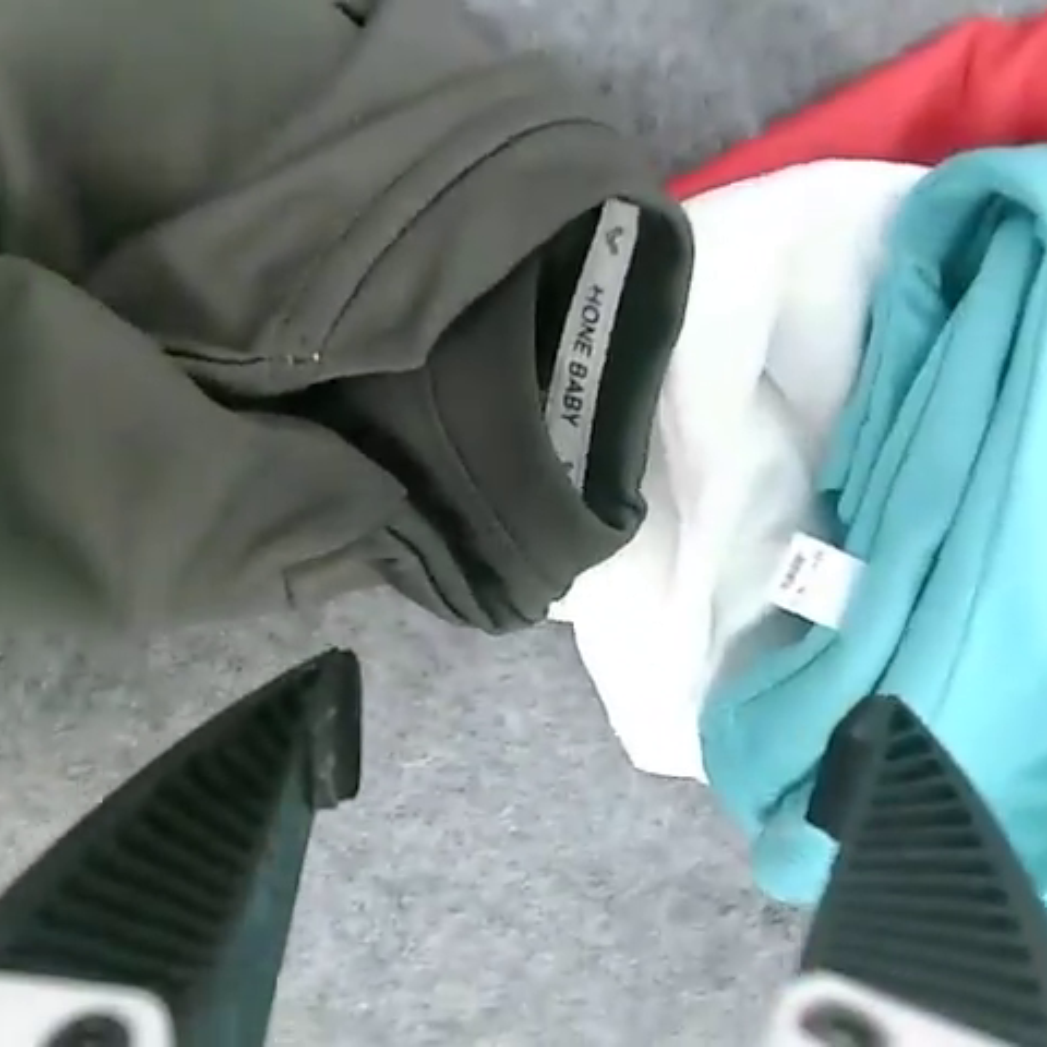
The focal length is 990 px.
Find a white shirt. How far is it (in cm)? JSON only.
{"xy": [736, 435], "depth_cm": 18.8}
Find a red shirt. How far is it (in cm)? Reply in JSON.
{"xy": [897, 99], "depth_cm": 20.0}
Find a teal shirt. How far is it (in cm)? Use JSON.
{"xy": [971, 480], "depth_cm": 16.1}
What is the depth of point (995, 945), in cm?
8.2
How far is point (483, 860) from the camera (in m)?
0.253
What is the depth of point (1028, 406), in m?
0.153
